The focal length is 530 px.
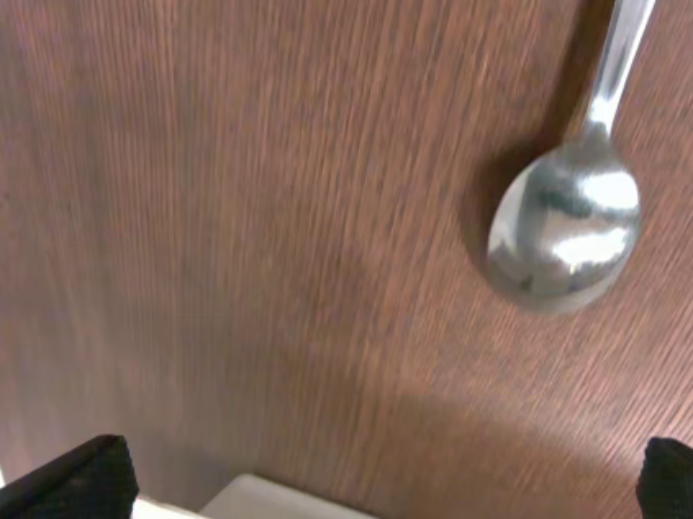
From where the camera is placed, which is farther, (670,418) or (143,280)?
(143,280)

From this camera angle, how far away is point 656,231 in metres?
0.16

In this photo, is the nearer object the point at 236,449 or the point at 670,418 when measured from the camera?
the point at 670,418

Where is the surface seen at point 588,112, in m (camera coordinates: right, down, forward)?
(0.068, -0.041, 0.144)

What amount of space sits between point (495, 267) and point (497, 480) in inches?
4.11

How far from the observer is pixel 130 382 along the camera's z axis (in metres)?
0.28

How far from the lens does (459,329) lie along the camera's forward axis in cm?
19.8

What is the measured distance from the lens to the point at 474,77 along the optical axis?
0.517 feet

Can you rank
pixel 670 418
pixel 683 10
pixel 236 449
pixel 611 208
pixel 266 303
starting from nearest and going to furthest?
pixel 683 10 < pixel 611 208 < pixel 670 418 < pixel 266 303 < pixel 236 449

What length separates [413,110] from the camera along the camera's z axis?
0.17 meters

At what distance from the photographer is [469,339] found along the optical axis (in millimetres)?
198

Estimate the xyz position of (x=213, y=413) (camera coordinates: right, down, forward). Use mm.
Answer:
(-66, 77, 269)

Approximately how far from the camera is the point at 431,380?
21.3 centimetres

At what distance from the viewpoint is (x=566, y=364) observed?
0.619 feet

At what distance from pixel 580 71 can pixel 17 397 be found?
1.129 feet

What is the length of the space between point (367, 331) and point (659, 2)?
14.5 cm

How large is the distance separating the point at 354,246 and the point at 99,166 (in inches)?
4.42

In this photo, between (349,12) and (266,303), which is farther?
(266,303)

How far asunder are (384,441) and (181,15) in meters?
0.19

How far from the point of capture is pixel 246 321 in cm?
23.4

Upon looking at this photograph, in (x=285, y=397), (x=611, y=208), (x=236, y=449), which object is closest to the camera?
(x=611, y=208)

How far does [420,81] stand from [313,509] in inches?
8.16

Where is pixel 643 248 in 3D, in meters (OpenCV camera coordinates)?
(0.094, -0.004, 0.161)
